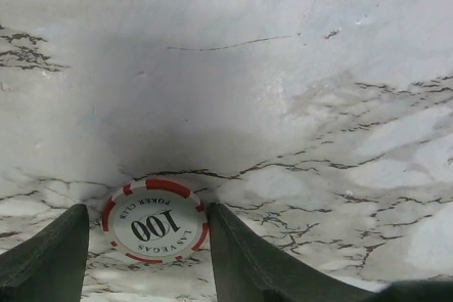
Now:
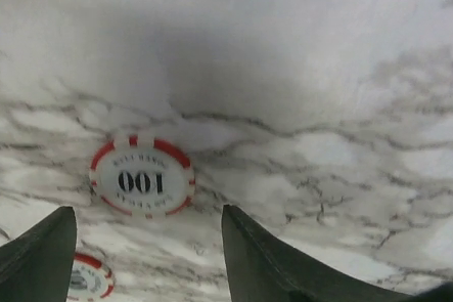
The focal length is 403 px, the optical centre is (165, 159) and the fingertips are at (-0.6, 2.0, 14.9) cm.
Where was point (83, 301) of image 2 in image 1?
out of view
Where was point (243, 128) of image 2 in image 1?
[193, 179]
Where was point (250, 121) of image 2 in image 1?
[196, 172]
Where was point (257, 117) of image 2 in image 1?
[201, 167]
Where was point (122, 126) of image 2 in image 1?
[83, 199]
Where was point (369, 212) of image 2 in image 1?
[339, 234]
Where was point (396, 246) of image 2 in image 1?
[378, 261]
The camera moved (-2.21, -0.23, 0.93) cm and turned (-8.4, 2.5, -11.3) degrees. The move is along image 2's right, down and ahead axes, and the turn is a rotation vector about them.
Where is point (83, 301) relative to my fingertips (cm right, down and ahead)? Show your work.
In image 1: out of view, so can't triangulate
Estimated depth ≈ 22.1 cm
Right of the camera = (x - centre x) · depth / focal length = (83 - 165) · 22.1 / 403 = -4.5 cm
Down from the camera = (y - centre y) · depth / focal length = (301 - 159) · 22.1 / 403 = 7.8 cm
Offset = (right, down, depth) - fingertips = (-4.5, 7.8, 22.1) - (-0.6, 2.0, 14.9) = (-3.9, 5.8, 7.2) cm
Is that point where the fingertips would close? no
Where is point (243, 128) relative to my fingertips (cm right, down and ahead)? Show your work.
In image 1: (193, 179)
Lens distortion: small
Corrected for the turn = (193, 179) rotated by (8.4, -2.5, 11.3) degrees = (177, 124)
Parallax in x = 177 - 243 = -66 px
Pixels from centre = 177 - 165 = 12 px
Depth = (focal length · move right - pixels from centre · move ahead) / parallax = (403 · (-2.21) - 12 · 0.93) / (-66) = (-890.63 - 11.16) / (-66) = -901.79 / (-66) = 13.7 cm
Right of the camera = (x - centre x) · depth / focal length = (243 - 165) · 13.7 / 403 = 2.7 cm
Down from the camera = (y - centre y) · depth / focal length = (128 - 159) · 13.7 / 403 = -1.1 cm
Offset = (right, down, depth) - fingertips = (2.7, -1.1, 13.7) - (-0.6, 2.0, 14.9) = (3.3, -3.1, -1.2) cm
Is that point where the fingertips would close? no
